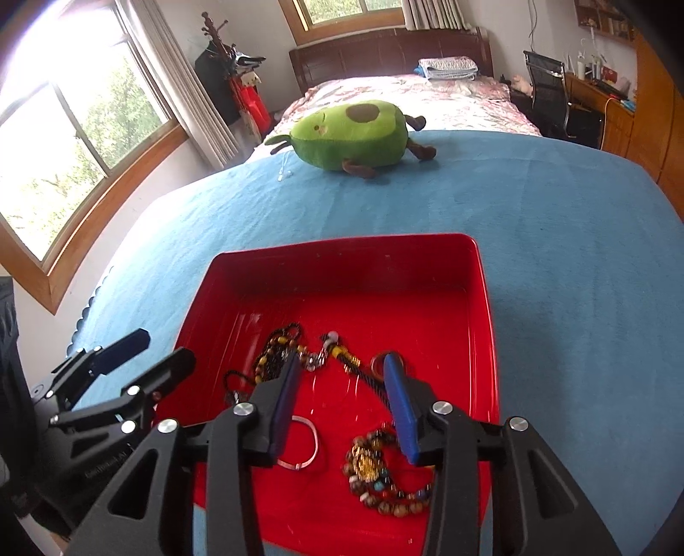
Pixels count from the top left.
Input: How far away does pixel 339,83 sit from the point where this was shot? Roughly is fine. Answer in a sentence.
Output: Pixel 339,83 is at a depth of 168 cm.
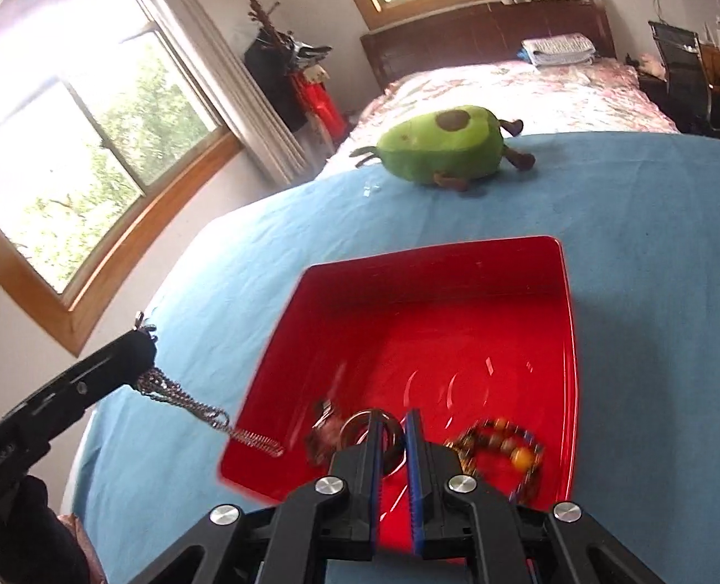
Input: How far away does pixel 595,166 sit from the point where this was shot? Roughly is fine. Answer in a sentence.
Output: Pixel 595,166 is at a depth of 36 cm.
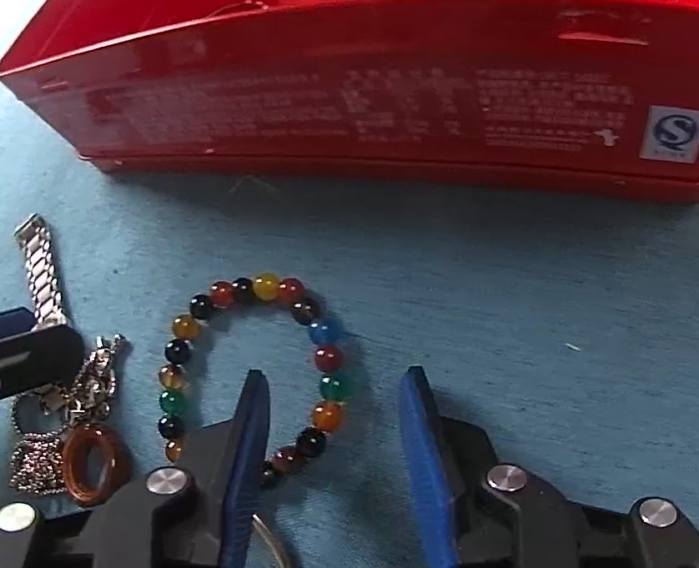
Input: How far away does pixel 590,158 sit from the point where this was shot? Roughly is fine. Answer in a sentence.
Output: Pixel 590,158 is at a depth of 12 cm.
